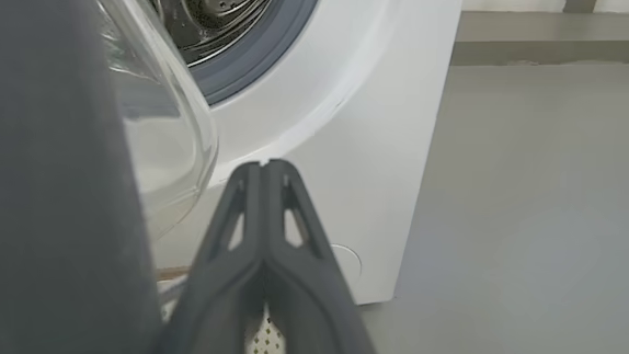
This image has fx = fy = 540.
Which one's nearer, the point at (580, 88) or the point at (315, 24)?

The point at (315, 24)

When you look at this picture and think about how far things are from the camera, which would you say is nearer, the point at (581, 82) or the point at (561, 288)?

The point at (561, 288)

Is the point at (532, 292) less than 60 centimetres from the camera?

No

